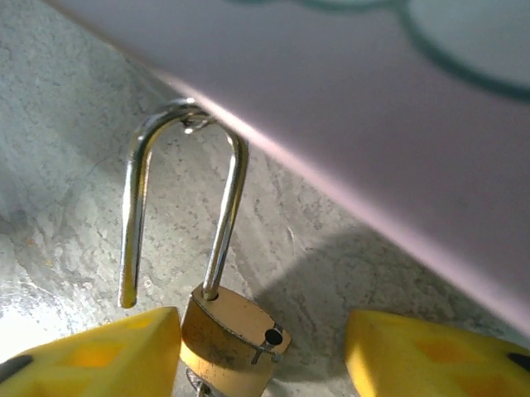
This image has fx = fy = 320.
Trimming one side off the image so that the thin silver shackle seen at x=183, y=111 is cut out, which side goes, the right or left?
Left.

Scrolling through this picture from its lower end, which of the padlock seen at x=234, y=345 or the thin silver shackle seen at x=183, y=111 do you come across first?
The padlock.

